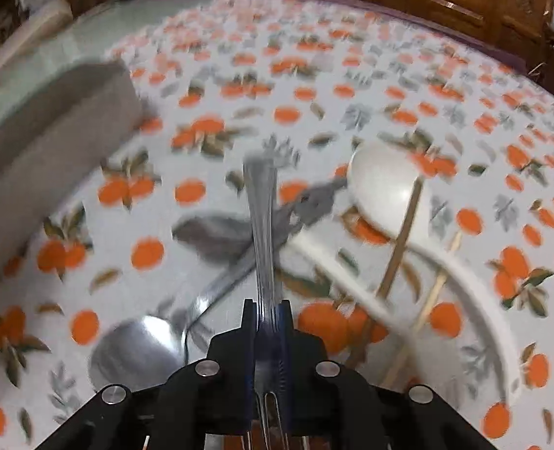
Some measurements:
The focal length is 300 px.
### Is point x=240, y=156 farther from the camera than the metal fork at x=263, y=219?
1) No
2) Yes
2)

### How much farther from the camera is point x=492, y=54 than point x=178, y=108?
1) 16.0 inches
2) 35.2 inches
1)

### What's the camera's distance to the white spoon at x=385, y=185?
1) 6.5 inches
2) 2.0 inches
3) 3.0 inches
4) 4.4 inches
1)

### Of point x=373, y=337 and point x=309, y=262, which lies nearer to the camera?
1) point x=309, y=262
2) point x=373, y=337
2)

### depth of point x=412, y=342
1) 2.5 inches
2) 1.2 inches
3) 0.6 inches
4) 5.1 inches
4)

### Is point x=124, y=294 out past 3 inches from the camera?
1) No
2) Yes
2)

